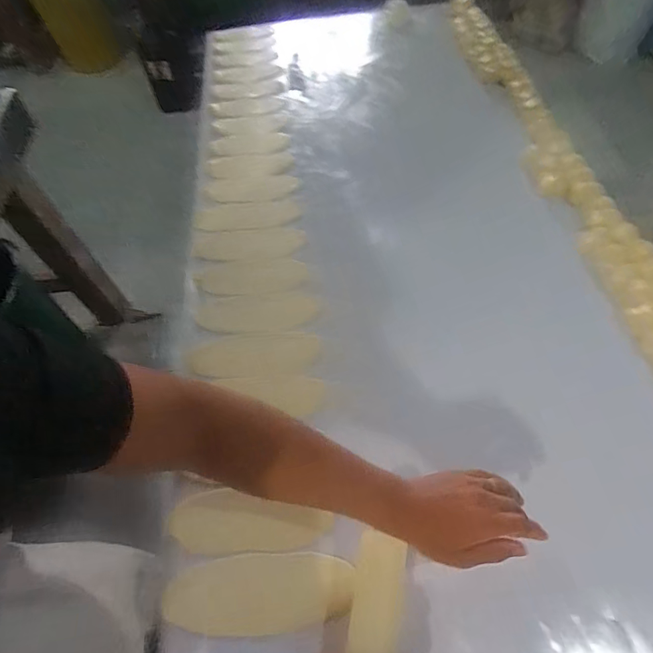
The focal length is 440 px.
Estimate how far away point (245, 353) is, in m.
0.675
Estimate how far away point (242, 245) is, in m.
0.825
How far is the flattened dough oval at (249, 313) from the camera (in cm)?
72.7
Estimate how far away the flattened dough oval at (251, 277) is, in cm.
77.6
